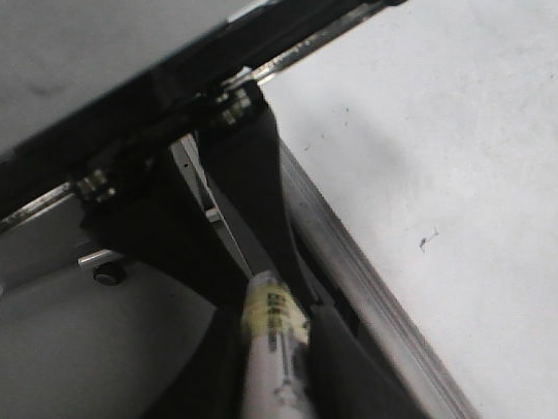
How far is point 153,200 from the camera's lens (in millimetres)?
138

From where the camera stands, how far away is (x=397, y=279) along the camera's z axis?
0.777ft

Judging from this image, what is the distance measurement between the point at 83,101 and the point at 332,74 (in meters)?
0.202

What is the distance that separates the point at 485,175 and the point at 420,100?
0.052 metres

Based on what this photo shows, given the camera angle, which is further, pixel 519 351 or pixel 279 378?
pixel 519 351

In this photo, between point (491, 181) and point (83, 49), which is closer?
point (83, 49)

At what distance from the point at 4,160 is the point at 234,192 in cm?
5.9

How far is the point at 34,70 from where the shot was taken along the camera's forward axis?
0.256ft

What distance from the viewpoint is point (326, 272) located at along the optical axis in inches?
10.16

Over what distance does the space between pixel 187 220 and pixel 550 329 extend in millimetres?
143

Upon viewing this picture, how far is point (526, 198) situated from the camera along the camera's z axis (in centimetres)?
20.6

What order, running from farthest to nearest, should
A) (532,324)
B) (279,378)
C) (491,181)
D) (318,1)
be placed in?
(491,181), (532,324), (318,1), (279,378)

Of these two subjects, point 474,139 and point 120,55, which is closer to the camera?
point 120,55

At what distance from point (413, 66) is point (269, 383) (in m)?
0.206

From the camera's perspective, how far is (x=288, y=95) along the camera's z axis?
1.010 feet

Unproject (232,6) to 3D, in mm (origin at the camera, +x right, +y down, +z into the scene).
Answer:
(-9, -41, 104)

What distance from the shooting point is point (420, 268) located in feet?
0.757

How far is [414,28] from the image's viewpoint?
25.6cm

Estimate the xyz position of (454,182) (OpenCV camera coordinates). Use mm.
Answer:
(79, -12, 227)

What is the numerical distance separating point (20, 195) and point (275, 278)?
7.1 cm

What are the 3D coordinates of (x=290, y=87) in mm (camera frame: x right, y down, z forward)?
(7, -75, 308)

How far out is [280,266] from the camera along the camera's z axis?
6.29 inches

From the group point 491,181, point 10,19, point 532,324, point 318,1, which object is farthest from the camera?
point 491,181
